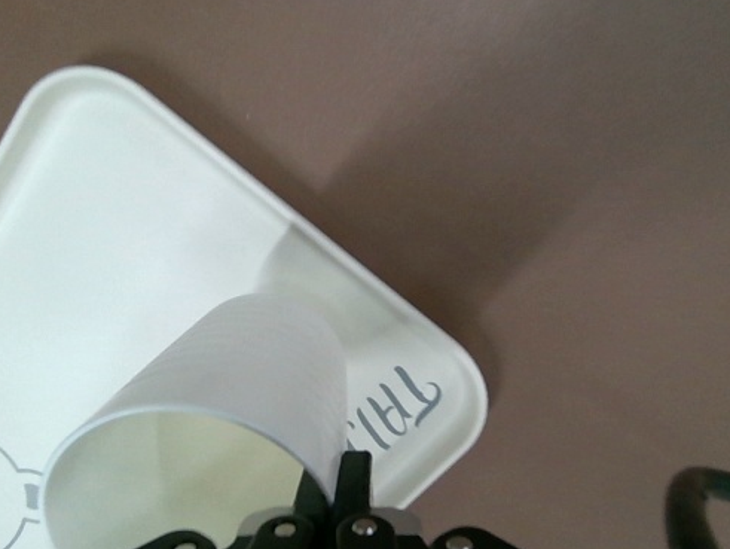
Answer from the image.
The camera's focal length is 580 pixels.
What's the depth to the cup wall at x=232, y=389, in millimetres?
135
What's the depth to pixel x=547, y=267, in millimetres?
224
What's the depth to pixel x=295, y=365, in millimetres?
158
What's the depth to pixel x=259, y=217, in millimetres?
227
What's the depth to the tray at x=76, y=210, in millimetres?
237
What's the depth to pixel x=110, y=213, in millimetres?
235
